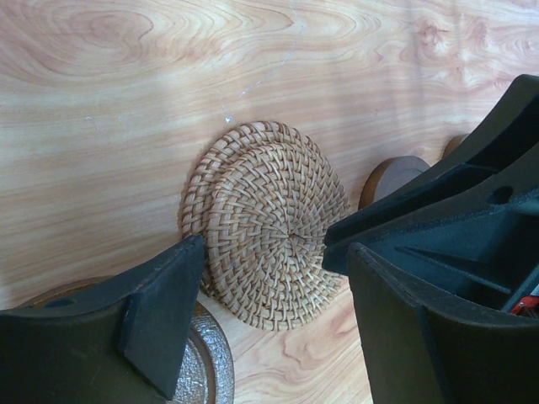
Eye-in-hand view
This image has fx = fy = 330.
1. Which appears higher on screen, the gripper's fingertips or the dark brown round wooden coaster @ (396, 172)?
The dark brown round wooden coaster @ (396, 172).
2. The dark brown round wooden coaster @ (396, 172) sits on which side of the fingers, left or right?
Right.
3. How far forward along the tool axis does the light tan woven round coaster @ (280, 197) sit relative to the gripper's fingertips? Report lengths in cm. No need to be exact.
About 3cm.
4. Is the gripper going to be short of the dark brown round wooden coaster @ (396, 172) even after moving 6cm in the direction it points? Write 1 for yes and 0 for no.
1
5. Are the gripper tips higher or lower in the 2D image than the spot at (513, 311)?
Higher.
